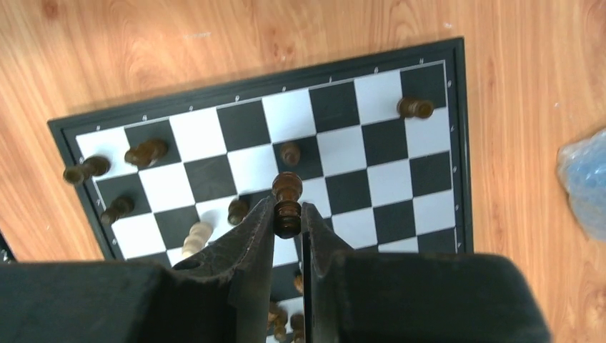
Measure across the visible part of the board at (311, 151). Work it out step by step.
Real size: about 31.7 cm
Opposite edges: (66, 164), (467, 144)
Apparent size = sqrt((467 - 66)^2 + (164 - 144)^2) = 401 px
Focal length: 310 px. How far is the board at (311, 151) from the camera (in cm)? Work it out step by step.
Distance from the camera = focal length * real size / apparent size = 310 * 31.7 / 401 = 24.5 cm
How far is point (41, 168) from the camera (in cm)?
25.2
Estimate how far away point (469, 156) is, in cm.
25.3
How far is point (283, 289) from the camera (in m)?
0.28
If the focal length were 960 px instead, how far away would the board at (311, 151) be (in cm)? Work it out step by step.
Distance from the camera = focal length * real size / apparent size = 960 * 31.7 / 401 = 75.9 cm
